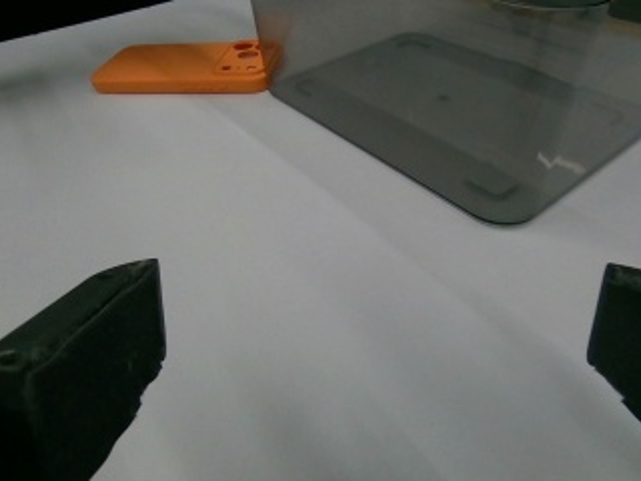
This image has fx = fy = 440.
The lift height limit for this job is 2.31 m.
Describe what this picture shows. A white surface holds an orange item that looks like a phone case beside a see-through grey bin, with two dark gripper fingers at the lower edges.
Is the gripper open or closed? The gripper is open.
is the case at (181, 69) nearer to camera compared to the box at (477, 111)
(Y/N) N
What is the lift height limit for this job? 2.31 m
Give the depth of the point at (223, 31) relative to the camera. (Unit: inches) 17.6 inches
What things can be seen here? An orange item like a phone case, a see-through grey bin, a white surface and two dark gripper fingers are in view.
